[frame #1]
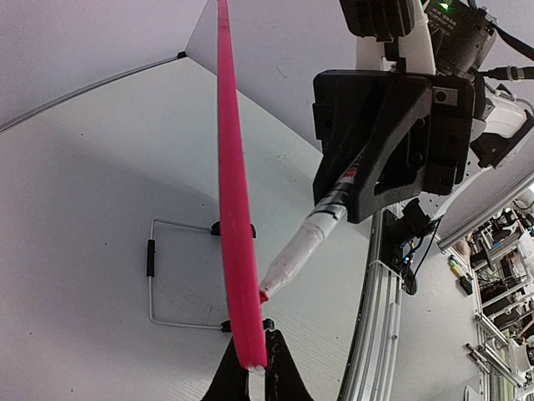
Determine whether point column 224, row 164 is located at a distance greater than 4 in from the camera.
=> no
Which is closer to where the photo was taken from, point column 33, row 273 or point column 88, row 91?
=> point column 33, row 273
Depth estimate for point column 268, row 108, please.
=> 31.7 in
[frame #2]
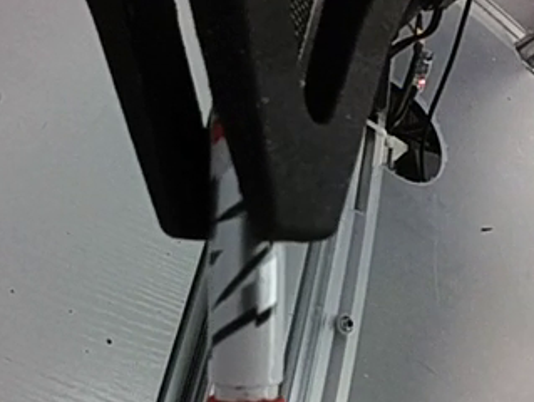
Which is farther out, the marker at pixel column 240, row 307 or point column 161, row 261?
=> point column 161, row 261
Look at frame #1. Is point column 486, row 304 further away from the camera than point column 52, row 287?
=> yes
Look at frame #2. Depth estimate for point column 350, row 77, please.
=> 2.9 in
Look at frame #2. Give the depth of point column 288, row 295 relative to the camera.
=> 13.4 in
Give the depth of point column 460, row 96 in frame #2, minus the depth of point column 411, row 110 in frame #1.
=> 16.5 in
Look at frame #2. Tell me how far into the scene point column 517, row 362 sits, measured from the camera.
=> 16.8 in
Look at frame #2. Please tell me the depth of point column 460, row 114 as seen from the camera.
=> 20.5 in
